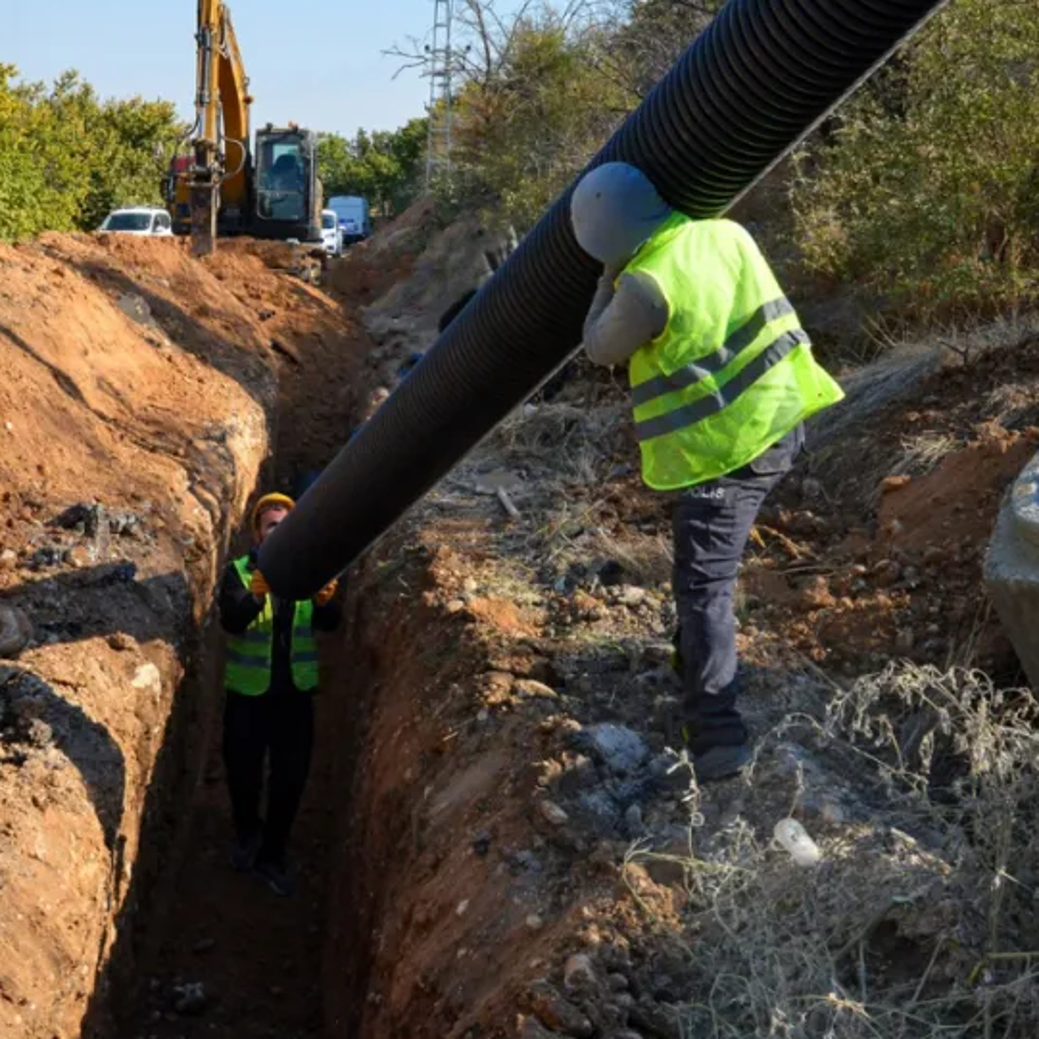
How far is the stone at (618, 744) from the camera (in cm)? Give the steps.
Edge pixels: (583, 746), (648, 746)
Actual size ≈ 21.2 cm
Size in the image = 648 − 583 = 65 px
Focal length ≈ 1540 px
Depth = focal length × actual size ÷ size in the image = 1540 × 21.2 ÷ 65 = 502.3 cm
